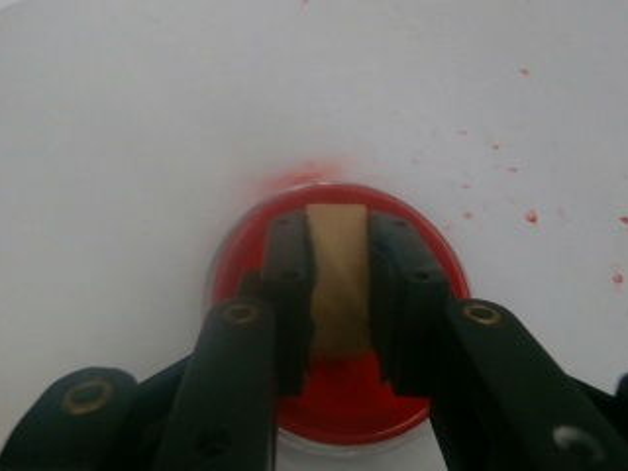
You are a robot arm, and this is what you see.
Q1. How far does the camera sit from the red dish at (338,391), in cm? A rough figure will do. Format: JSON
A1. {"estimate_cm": 11}

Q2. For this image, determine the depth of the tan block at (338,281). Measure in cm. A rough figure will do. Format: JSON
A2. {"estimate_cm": 10}

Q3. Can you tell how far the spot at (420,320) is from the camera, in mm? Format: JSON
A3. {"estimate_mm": 78}

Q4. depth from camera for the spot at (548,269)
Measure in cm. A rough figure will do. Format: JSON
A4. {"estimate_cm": 15}

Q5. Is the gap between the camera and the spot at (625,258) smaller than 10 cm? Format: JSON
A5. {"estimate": false}

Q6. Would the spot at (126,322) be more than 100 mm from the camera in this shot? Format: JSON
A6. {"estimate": true}

